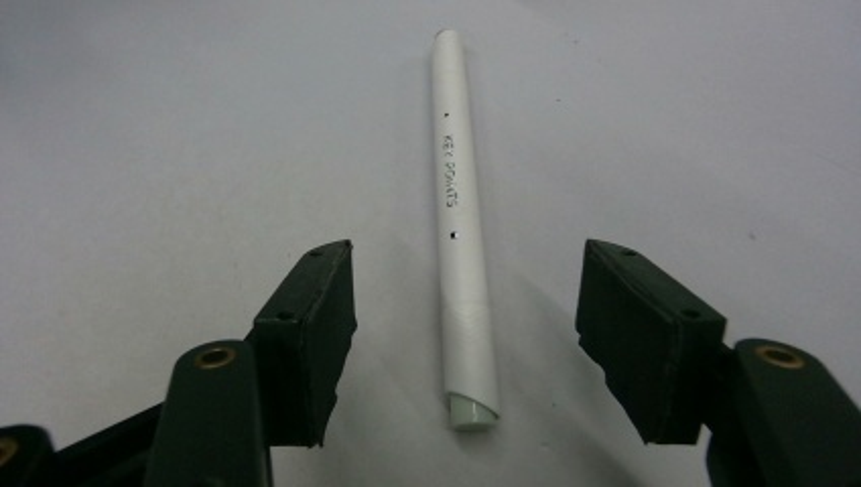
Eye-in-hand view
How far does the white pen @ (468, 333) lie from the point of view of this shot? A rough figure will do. I'd estimate 0.11 m.
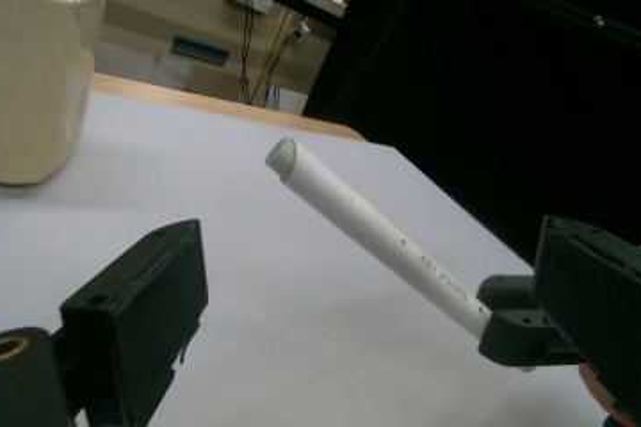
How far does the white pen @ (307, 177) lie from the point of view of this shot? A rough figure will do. I'd estimate 0.11 m.
